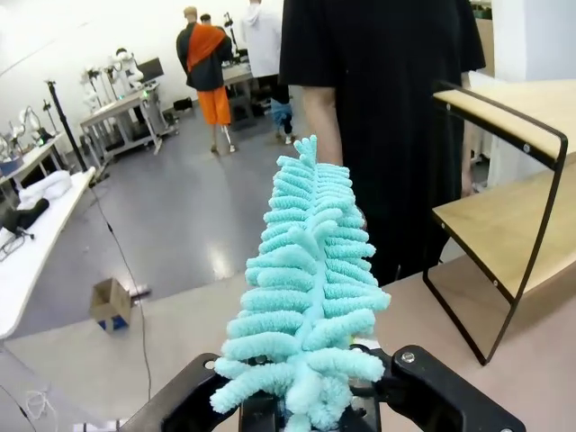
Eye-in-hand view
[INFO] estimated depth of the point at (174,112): 17 ft.
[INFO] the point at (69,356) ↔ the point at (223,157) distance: 8 ft.
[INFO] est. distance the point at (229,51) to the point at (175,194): 5 ft.
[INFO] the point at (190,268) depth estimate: 7 ft.
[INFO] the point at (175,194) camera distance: 10 ft.
